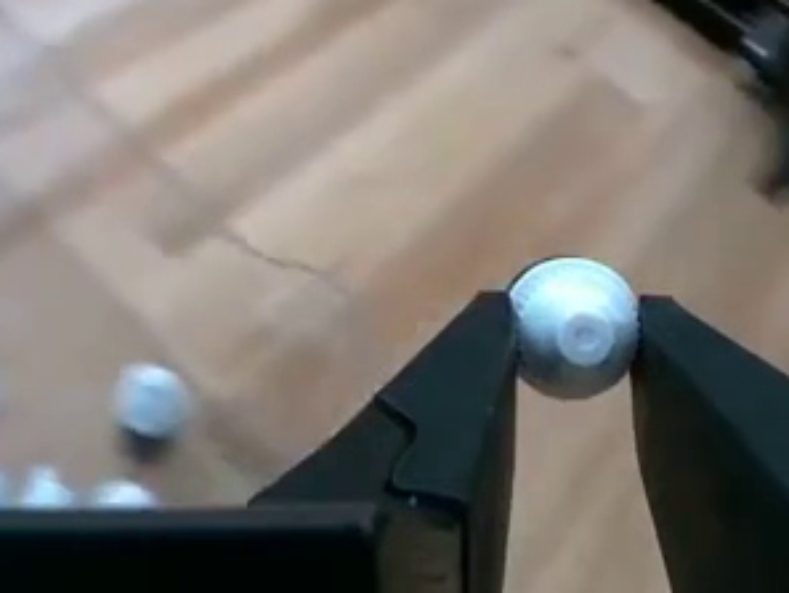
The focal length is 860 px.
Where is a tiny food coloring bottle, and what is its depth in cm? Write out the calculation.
Pixel: (572, 325)
Endpoints: (573, 259), (573, 400)
Apparent span = 400 - 259 = 141 px
True span ≈ 1.6 cm
Depth = focal length · true span / apparent span = 860 · 1.6 / 141 = 9.8 cm
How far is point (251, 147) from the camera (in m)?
0.380
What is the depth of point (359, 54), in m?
0.432
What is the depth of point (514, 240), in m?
0.395
